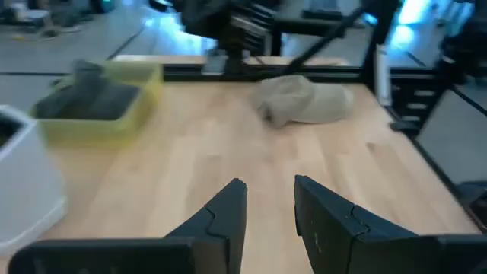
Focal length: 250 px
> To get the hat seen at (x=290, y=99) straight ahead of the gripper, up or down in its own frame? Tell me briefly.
It's down.
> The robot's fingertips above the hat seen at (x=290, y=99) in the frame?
No.
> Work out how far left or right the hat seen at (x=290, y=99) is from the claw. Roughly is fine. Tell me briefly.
It comes to 0.08 metres to the right.
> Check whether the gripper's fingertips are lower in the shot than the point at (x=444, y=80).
Yes.
